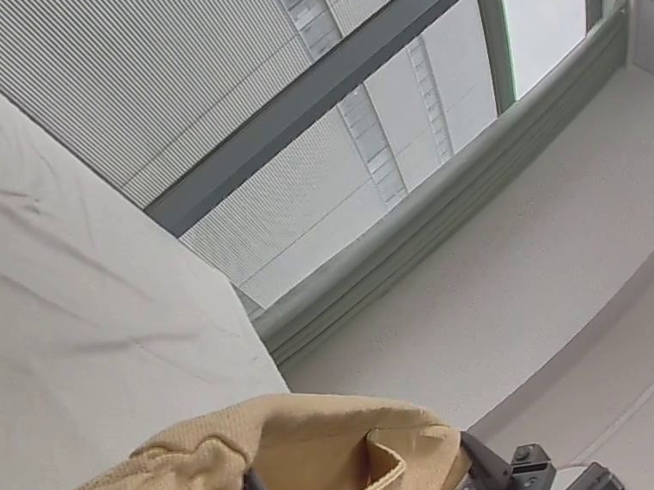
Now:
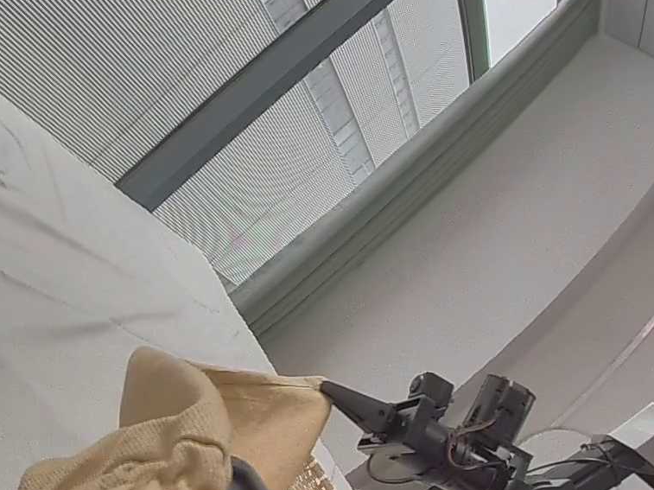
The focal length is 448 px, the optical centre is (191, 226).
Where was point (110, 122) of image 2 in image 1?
[144, 145]
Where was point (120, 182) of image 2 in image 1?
[150, 206]
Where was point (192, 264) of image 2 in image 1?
[215, 289]
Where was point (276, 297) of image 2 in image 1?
[302, 322]
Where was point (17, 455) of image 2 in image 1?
[37, 450]
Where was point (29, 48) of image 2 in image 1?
[66, 81]
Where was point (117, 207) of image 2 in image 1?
[144, 234]
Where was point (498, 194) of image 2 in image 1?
[523, 227]
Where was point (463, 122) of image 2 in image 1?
[492, 152]
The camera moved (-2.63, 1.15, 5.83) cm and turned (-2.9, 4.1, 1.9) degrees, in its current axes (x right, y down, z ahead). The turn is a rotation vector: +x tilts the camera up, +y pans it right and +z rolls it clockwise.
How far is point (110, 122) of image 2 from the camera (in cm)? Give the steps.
Match in image 1: (144, 145)
Lens distortion: small
Without the rotation = (144, 145) rotated by (2.9, -4.1, -1.9) degrees = (108, 123)
Shift in x = 108 - 110 = -2 px, too small to triangulate
Depth ≈ 135.6 cm
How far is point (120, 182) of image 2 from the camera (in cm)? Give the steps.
Match in image 1: (150, 206)
Lens distortion: small
Without the rotation = (150, 206) rotated by (2.9, -4.1, -1.9) degrees = (116, 185)
Shift in x = 116 - 120 = -4 px, too small to triangulate
Depth ≈ 152.8 cm
